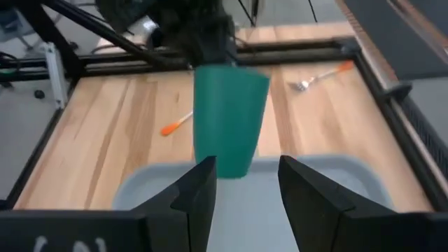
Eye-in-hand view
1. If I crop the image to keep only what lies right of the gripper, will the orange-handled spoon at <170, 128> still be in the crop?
no
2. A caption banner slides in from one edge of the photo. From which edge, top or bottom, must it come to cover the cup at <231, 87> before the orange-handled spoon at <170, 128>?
top
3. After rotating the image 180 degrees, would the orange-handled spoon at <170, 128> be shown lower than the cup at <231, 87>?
no
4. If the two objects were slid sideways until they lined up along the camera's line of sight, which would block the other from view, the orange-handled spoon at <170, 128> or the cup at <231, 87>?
the cup
